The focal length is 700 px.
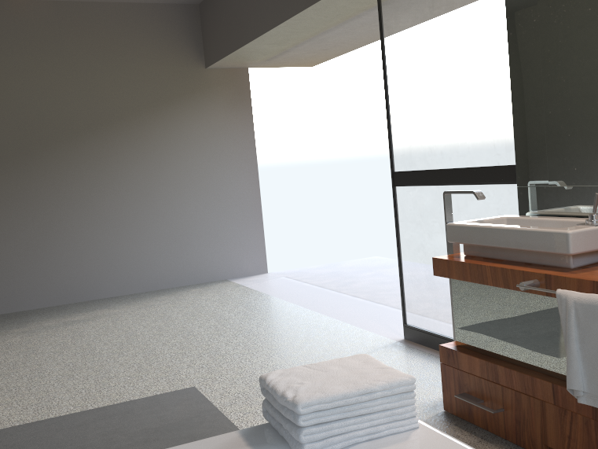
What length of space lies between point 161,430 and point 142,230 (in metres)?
4.35

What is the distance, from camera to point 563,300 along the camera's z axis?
225cm

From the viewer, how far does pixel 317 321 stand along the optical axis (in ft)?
17.2

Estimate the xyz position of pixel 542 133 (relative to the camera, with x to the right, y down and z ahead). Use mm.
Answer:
(1073, -402, 3012)

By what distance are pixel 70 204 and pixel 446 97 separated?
3854 mm

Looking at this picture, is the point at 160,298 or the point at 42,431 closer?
the point at 42,431

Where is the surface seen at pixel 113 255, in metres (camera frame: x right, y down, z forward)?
(-1.91, 0.32, 7.32)

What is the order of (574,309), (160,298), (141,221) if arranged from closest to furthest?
(574,309) → (160,298) → (141,221)

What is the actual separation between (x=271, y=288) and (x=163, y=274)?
4.32ft

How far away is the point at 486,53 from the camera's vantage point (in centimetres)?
576

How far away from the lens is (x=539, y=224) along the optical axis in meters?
2.93

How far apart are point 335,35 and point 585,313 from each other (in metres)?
4.59

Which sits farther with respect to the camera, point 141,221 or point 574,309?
point 141,221

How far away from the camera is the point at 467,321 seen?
2985 millimetres

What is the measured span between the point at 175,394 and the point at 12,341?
2.38m

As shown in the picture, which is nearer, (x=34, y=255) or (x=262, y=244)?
(x=34, y=255)

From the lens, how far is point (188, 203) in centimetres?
760

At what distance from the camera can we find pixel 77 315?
21.2 feet

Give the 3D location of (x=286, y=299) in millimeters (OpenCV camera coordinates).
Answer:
(-110, 672, 6233)

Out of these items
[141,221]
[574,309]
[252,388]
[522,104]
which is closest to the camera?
[574,309]

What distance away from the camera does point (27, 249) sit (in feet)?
23.0

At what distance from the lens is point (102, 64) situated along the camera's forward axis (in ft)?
23.6

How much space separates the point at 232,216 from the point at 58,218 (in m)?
1.79
